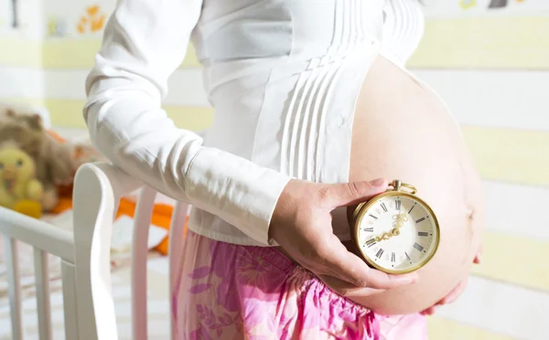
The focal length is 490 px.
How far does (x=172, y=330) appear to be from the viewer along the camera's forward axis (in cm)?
80

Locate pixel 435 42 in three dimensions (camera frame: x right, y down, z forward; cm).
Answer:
(41, -32, 124)

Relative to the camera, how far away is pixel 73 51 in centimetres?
225

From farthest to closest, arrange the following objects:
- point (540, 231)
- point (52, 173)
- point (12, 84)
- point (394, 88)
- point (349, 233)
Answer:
point (12, 84) > point (52, 173) > point (540, 231) > point (394, 88) > point (349, 233)

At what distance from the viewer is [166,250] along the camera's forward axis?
58.8 inches

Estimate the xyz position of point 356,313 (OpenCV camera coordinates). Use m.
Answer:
(0.09, 0.16, 0.56)

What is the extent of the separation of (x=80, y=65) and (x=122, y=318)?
148 centimetres

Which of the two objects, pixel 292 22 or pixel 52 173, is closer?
pixel 292 22

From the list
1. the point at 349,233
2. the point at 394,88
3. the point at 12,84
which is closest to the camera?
the point at 349,233

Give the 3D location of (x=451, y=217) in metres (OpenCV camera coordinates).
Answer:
(0.21, 0.06, 0.58)

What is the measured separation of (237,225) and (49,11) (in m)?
2.22

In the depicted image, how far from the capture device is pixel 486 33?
117 centimetres

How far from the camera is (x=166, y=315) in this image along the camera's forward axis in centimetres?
117

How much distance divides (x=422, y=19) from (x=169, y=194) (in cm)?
53

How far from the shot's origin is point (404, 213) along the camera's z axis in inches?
19.5

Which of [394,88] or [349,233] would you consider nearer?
[349,233]

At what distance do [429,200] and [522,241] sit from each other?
0.76m

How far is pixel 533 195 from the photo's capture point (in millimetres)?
1151

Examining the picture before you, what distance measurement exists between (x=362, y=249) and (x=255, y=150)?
162 mm

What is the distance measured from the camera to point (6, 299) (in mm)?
1177

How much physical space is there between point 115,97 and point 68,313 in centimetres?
33

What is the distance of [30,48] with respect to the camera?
2332mm

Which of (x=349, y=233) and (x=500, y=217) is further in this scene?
(x=500, y=217)
